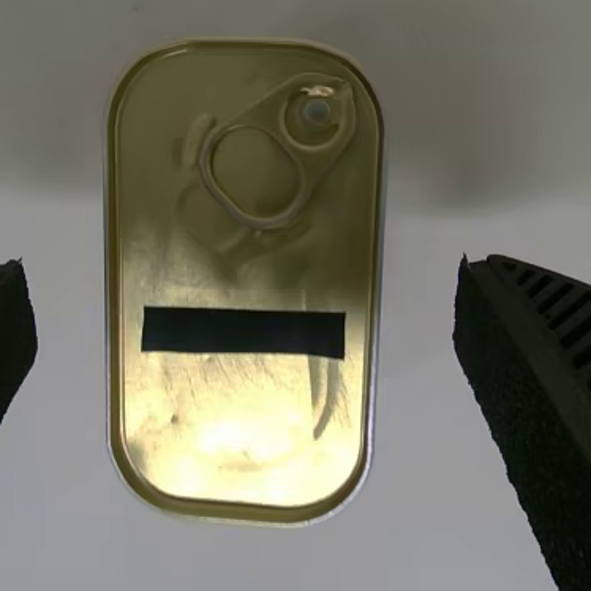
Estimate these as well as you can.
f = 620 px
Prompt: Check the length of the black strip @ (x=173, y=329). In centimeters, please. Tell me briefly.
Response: The object referred to as the black strip @ (x=173, y=329) is roughly 4.2 cm long.

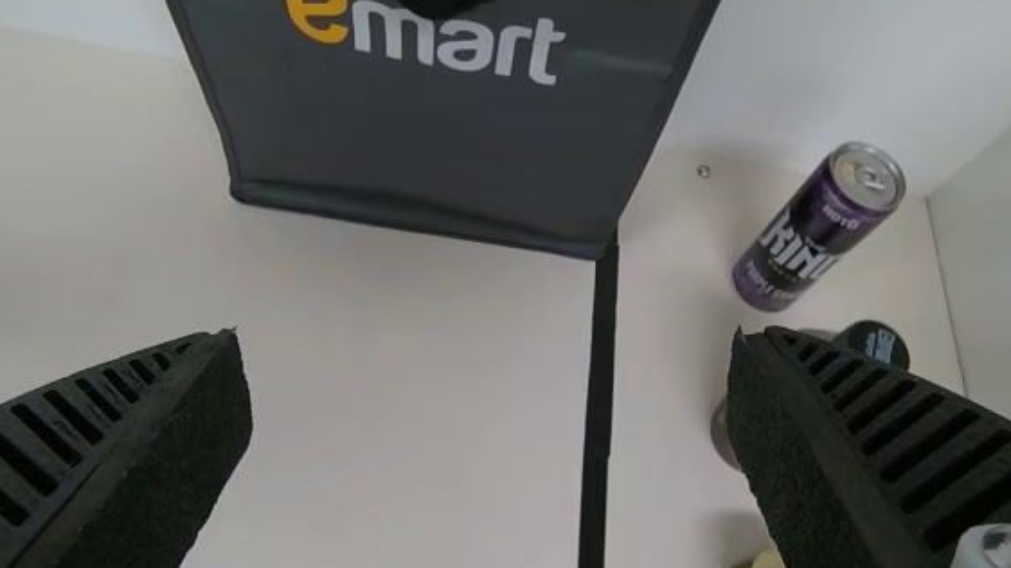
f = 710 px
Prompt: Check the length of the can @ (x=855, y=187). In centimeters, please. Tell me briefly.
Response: The object referred to as the can @ (x=855, y=187) is roughly 15.6 cm long.

